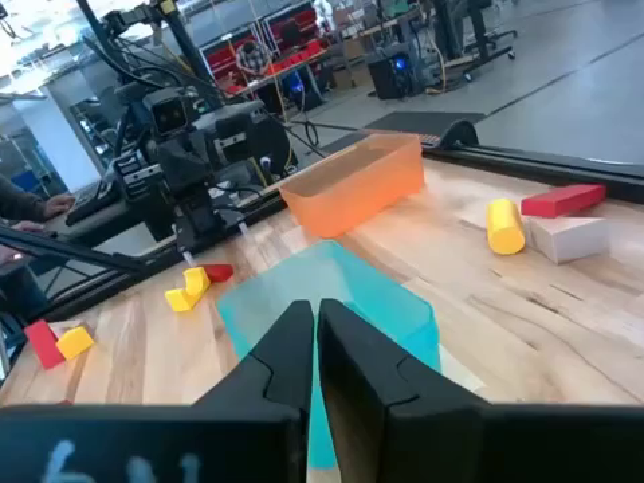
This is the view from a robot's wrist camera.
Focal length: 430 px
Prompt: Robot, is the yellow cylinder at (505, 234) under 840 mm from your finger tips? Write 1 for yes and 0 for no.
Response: 1

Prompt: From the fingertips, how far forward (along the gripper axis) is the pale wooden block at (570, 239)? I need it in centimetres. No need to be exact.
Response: 23 cm

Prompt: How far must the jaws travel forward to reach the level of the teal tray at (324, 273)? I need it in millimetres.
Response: 301 mm

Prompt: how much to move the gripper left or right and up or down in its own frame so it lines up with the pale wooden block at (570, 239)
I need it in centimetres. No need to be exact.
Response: Right by 23 cm and down by 6 cm

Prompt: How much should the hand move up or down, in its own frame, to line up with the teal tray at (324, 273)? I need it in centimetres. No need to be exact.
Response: Down by 12 cm

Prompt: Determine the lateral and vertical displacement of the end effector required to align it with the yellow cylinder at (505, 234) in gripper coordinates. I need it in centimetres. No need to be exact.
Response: Right by 20 cm and down by 7 cm

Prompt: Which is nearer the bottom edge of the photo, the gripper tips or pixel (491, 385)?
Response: Pixel (491, 385)

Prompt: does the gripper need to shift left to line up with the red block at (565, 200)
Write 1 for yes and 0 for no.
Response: 0

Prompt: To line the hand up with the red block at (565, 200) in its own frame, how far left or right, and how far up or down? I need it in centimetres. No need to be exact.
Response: Right by 24 cm and down by 4 cm

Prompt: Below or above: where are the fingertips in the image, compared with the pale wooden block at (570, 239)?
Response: Below

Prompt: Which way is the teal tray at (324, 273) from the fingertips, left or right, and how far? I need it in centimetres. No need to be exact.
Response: Right by 4 cm

